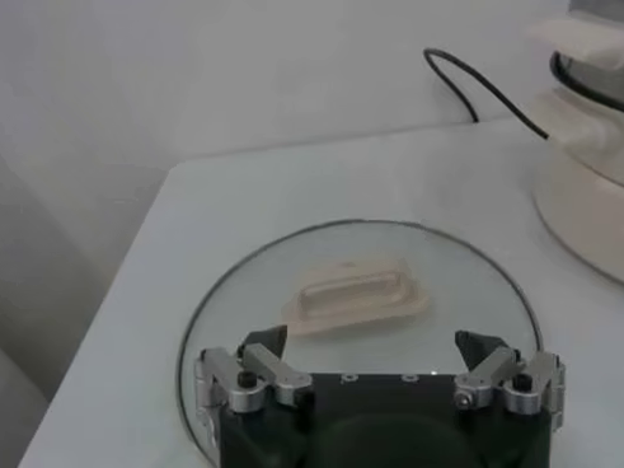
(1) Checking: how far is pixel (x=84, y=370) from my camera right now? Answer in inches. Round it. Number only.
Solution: 14
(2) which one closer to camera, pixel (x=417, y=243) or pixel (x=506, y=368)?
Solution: pixel (x=506, y=368)
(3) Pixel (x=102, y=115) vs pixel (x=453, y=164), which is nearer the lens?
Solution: pixel (x=453, y=164)
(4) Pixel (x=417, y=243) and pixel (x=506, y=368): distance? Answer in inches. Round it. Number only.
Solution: 10
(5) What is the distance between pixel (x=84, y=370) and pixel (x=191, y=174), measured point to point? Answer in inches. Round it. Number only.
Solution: 12
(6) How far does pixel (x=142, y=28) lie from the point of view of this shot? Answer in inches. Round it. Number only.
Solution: 21
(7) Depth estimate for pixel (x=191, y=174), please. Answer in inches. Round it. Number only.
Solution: 23
